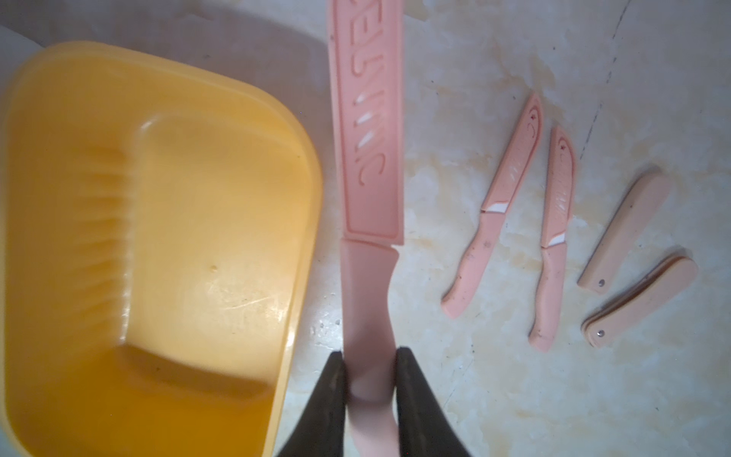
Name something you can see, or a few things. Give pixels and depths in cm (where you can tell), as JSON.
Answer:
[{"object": "long salmon-pink sheathed fruit knife", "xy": [367, 158], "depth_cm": 8.3}, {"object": "empty yellow storage box", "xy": [309, 190]}]

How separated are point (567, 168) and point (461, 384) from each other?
191 mm

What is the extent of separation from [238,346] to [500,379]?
23.3 cm

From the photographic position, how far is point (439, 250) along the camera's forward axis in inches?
8.35

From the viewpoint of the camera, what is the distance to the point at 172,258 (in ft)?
0.68

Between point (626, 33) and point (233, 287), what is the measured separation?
355mm

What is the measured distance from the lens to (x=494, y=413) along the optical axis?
0.770ft

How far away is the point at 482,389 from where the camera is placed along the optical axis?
9.09 inches

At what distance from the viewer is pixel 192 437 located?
199mm

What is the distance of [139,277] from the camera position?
20.9 cm

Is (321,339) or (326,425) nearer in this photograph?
(326,425)

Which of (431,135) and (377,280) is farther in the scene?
(431,135)

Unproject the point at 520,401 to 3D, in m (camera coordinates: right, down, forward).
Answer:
(0.141, 0.150, 0.234)

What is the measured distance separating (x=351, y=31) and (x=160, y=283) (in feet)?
0.77

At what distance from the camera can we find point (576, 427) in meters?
0.24

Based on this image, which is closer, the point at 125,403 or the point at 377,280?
the point at 377,280

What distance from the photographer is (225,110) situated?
0.18 meters

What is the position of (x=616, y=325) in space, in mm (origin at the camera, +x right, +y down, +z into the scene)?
(215, 80, 219)
